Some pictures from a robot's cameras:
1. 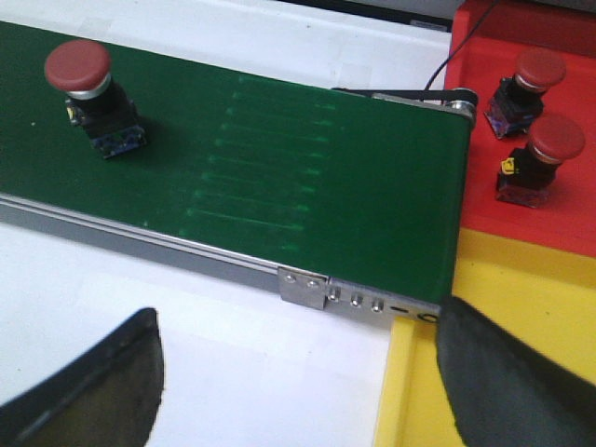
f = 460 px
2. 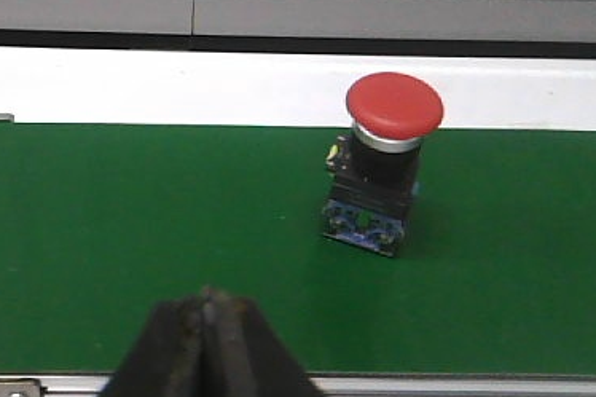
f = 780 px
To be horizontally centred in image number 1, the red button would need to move right.
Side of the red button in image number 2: right.
